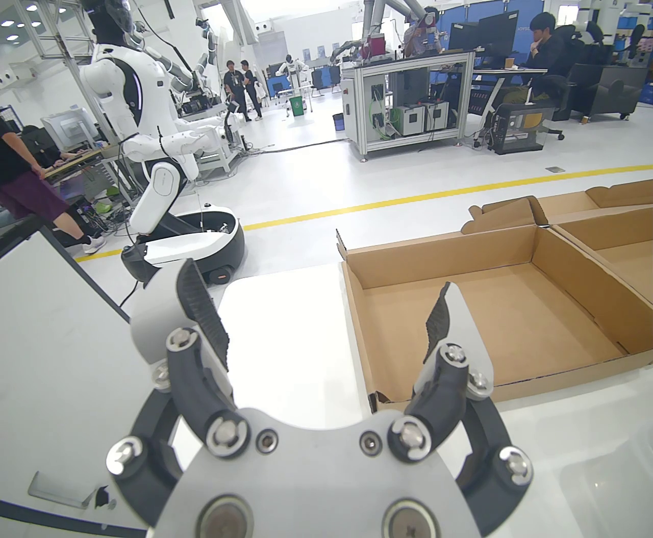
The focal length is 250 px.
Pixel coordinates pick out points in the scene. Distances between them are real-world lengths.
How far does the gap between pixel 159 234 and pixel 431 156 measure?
2675 mm

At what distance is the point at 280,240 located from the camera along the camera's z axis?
1899 millimetres

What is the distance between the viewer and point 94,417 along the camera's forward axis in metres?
0.42

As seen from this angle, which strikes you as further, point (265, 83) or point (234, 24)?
point (265, 83)

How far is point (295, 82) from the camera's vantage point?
17.545ft

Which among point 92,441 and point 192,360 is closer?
point 192,360

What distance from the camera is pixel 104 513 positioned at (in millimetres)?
328

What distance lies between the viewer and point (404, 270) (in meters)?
0.40

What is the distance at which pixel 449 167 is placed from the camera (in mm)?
2345

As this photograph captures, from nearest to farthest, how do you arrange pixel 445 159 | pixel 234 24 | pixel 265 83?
pixel 445 159 < pixel 234 24 < pixel 265 83

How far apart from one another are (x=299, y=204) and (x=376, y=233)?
0.88 meters

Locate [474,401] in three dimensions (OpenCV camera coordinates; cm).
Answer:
(5.0, 4.1, 7.5)

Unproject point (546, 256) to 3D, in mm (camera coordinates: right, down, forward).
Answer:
(353, -25, 359)

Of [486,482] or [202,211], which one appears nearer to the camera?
[486,482]

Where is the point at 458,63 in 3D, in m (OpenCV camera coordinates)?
(1.502, -2.228, 2.439)

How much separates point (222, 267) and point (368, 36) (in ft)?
9.29

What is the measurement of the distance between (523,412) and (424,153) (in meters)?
3.04

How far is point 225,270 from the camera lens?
155.9 centimetres

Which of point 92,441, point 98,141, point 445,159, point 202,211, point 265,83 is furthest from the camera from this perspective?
point 265,83

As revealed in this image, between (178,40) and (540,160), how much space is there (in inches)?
220.61

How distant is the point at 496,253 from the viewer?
0.39 meters

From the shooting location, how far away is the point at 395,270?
40.4cm

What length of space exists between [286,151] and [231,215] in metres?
2.46
